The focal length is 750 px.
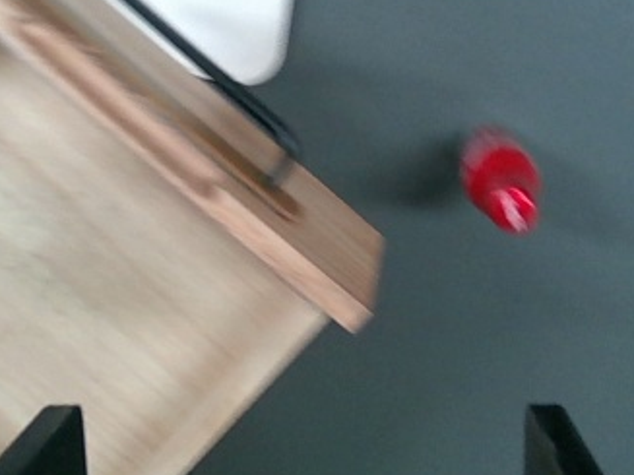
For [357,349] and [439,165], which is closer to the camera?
[439,165]

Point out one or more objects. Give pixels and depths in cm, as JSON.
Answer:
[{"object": "red bottle", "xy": [499, 179], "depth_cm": 47.5}]

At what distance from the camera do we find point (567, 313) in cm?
66.6

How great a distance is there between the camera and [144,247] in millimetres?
389

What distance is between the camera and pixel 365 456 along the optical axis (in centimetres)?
73.7

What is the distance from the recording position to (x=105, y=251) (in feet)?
1.29

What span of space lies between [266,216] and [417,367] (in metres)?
0.42

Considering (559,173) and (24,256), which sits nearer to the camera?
(24,256)

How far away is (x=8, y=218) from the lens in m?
0.39

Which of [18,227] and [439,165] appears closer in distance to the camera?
[18,227]

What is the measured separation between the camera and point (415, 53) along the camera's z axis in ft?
2.01

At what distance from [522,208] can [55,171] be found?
0.27 metres

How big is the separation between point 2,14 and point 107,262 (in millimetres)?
149

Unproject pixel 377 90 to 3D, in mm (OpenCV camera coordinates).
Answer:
(51, -126, 627)

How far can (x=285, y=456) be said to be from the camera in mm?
749

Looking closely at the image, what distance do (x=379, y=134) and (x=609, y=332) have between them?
0.27 m

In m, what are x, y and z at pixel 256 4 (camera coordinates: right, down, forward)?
(-0.051, -0.197, 0.618)

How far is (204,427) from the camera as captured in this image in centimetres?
37.0
